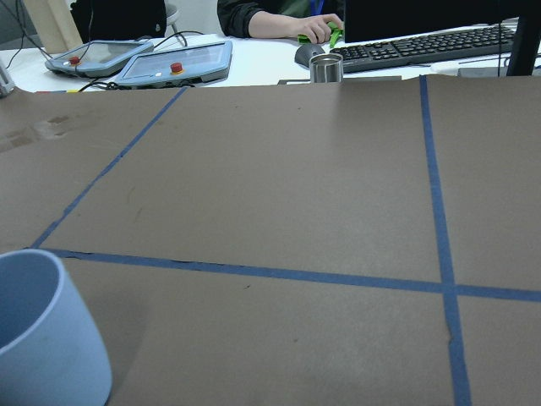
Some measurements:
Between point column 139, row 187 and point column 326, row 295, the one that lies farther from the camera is point column 139, row 187.
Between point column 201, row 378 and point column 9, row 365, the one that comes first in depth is point column 9, row 365.
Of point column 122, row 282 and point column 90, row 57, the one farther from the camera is point column 90, row 57.
